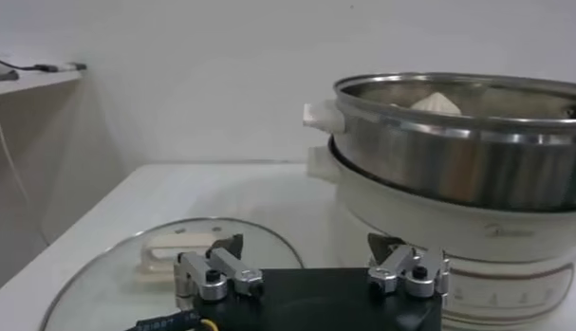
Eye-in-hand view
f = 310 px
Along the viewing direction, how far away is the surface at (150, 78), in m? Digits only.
0.660
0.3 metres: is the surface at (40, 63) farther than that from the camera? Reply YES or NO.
YES
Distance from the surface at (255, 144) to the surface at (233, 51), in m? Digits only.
0.203
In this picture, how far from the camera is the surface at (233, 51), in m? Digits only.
0.635
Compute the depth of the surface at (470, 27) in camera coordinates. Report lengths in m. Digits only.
0.602
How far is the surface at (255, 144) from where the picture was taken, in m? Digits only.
0.711
